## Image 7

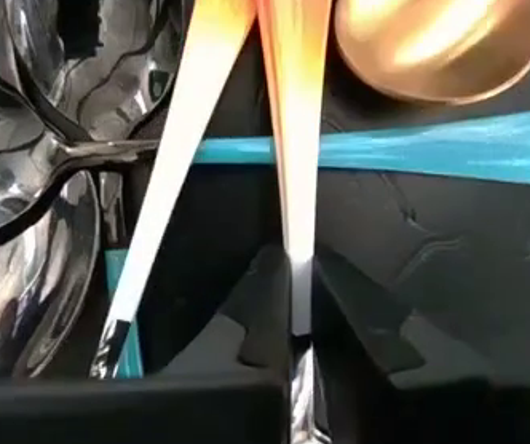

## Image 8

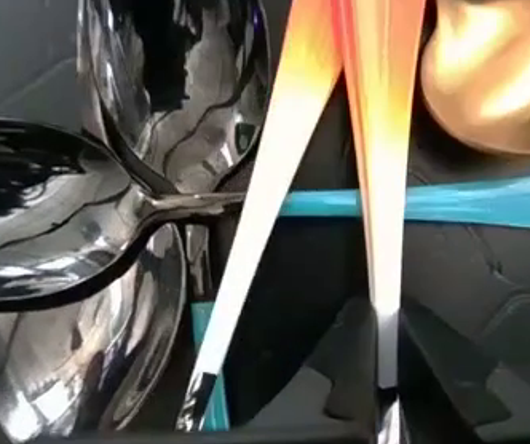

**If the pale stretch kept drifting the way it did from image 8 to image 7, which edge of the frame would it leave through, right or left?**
left

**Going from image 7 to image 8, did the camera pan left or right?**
left

